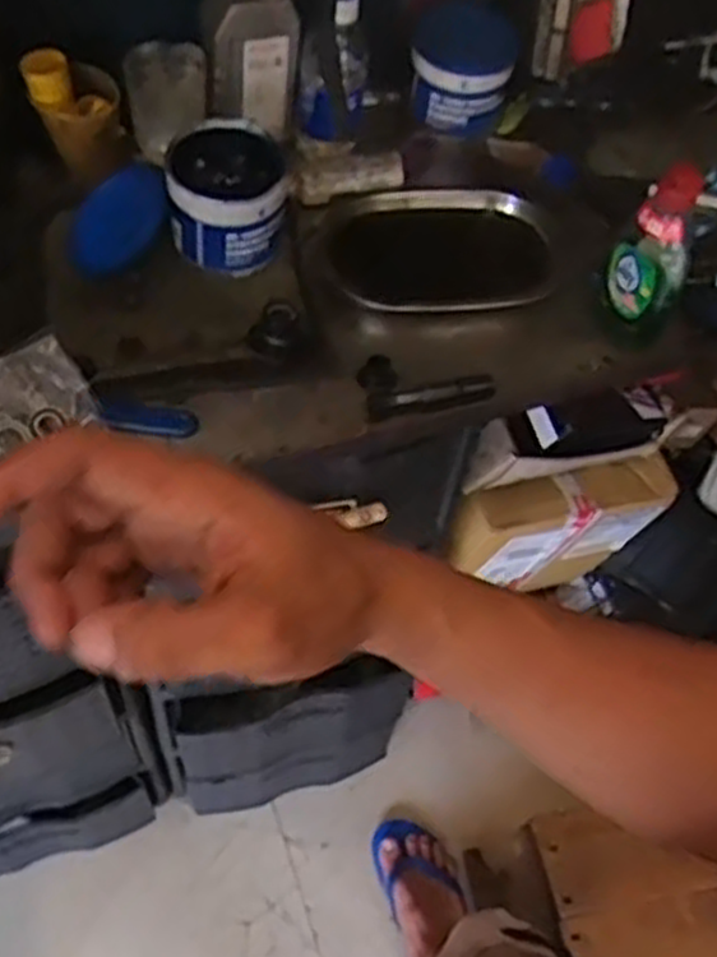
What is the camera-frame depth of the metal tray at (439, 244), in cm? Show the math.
Edges: (323, 253), (554, 253)
Actual size across the view ~ 20.8 cm
Size in the image = 554 - 323 = 231 px
Focal length ~ 960 px
Distance from the camera = focal length * actual size / size in the image = 960 * 20.8 / 231 = 86.4 cm
